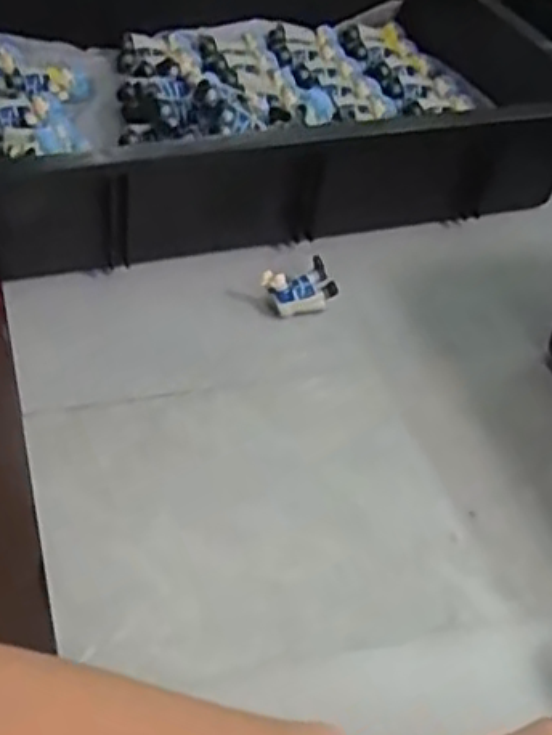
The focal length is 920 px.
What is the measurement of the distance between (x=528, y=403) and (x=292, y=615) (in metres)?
0.208

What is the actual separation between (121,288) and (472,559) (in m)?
0.271

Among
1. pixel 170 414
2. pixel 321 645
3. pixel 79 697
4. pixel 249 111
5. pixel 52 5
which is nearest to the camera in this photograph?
pixel 79 697

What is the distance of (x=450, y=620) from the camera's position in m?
0.427

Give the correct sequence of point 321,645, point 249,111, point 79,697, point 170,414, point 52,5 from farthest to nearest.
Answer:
point 52,5 > point 249,111 > point 170,414 > point 321,645 > point 79,697

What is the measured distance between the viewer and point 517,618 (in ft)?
1.421

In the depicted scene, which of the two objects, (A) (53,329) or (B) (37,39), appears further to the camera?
(B) (37,39)

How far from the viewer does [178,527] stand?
1.476 feet

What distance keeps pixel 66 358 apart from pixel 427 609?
242mm

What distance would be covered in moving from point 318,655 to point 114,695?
133mm

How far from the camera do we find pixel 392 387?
21.01 inches

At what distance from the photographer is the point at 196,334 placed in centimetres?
54.9

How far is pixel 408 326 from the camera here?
1.900 feet

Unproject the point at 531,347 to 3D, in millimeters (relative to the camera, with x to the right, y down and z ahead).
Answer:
(160, -13, 588)

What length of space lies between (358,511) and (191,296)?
0.183 meters

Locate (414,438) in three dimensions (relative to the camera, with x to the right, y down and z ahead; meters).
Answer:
(0.076, 0.039, 0.509)

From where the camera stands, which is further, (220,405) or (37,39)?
(37,39)

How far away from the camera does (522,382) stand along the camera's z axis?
1.833 ft

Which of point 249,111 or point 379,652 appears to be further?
point 249,111

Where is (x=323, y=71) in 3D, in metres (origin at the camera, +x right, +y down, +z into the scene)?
(0.039, -0.247, 0.760)

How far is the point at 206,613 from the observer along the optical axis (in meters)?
0.415

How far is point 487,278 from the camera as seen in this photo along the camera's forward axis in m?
0.642

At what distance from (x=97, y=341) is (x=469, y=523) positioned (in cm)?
23.6
